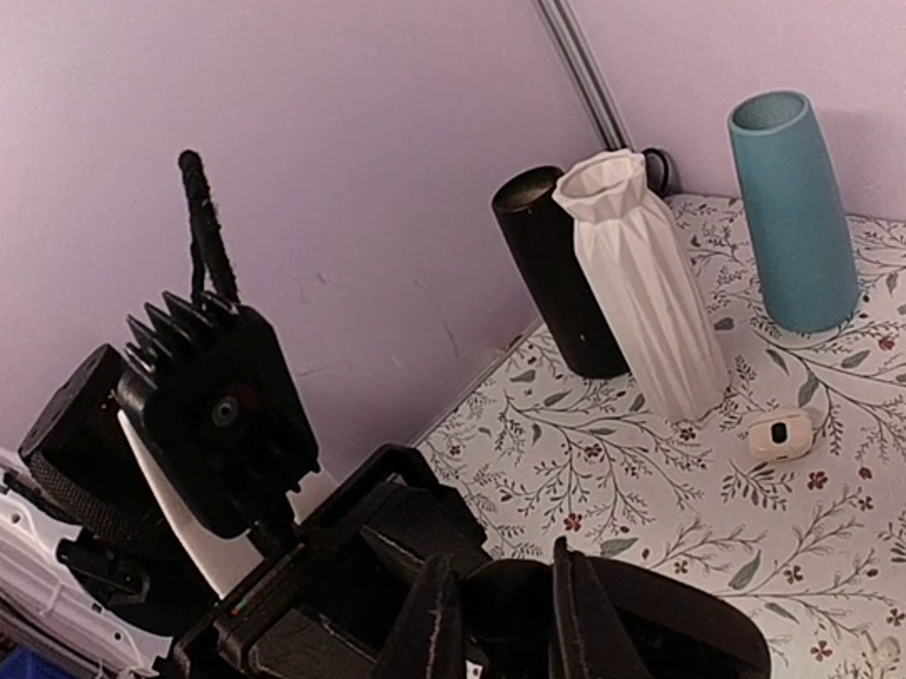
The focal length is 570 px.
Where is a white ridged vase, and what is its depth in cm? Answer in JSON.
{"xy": [629, 253], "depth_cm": 39.0}
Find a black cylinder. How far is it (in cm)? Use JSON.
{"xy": [537, 228], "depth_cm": 48.1}
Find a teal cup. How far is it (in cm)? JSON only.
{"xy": [796, 221], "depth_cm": 41.4}
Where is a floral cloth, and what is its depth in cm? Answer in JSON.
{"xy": [853, 546], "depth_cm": 32.1}
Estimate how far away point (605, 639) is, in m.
0.064
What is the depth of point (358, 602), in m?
0.136
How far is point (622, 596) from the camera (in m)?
0.096
